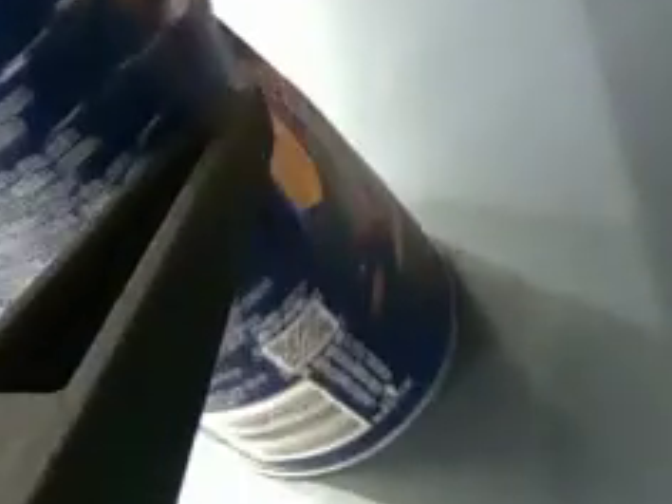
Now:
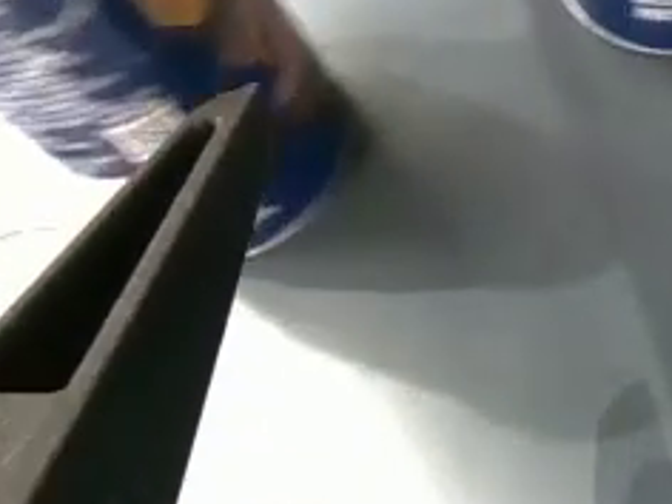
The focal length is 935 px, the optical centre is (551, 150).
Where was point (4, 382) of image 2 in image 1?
on the gripper
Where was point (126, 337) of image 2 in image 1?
on the gripper
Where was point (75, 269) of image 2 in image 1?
on the gripper
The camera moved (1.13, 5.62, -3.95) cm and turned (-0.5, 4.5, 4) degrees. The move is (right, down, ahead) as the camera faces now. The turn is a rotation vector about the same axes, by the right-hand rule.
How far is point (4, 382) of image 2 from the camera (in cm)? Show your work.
Same point in image 1: it moves with the camera, so can't triangulate
Depth by eye ≈ 8.2 cm
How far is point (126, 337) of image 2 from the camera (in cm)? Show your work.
Same point in image 1: it moves with the camera, so can't triangulate
Depth by eye ≈ 8.5 cm
